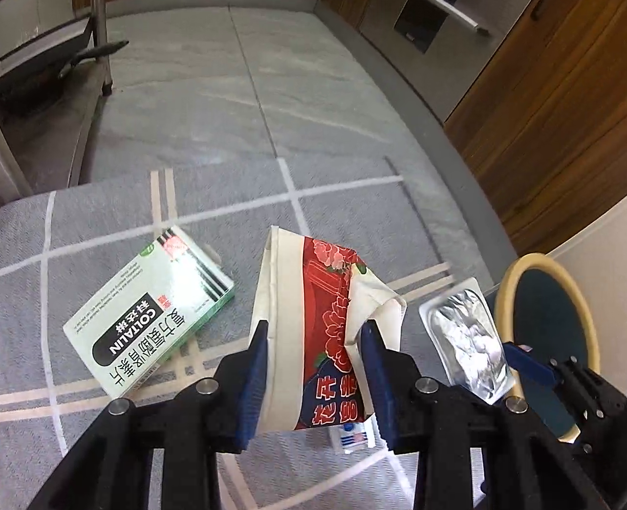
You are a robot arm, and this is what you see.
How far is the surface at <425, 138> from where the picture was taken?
The depth is 76.8 cm.
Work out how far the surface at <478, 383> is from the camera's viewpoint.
Somewhere near 17.1 cm.
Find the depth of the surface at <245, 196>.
The surface at <245, 196> sits about 27.2 cm away.
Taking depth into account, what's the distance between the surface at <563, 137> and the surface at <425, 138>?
~41.8 cm
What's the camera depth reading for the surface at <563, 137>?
It's about 39.5 cm away.
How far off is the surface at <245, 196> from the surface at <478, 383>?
My estimate is 24.8 cm.
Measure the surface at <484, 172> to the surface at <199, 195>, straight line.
Roughly 62.9 cm in a straight line.
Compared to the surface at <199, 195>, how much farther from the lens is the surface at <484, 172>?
The surface at <484, 172> is 34.8 cm farther back.
